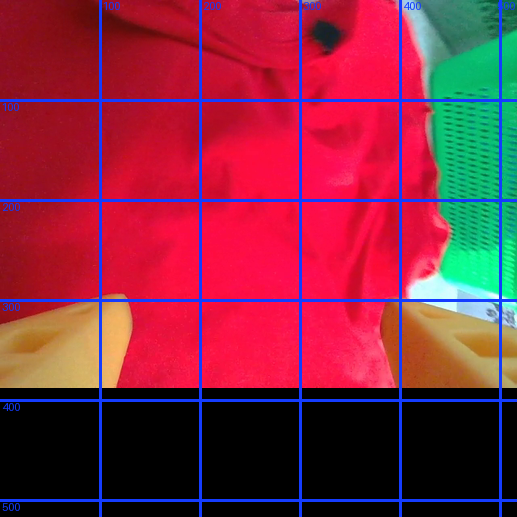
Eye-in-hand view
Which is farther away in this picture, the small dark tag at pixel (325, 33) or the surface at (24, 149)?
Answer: The small dark tag at pixel (325, 33).
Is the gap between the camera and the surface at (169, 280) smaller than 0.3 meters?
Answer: Yes.
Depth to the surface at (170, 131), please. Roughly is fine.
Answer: 0.13 meters.
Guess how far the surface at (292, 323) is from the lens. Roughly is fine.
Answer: 0.19 meters.
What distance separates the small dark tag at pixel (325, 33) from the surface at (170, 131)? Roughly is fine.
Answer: 0.11 meters.
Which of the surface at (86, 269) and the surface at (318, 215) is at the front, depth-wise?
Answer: The surface at (86, 269).
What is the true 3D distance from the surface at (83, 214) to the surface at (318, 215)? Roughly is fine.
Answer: 0.14 meters.
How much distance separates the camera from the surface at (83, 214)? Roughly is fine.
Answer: 0.10 meters.
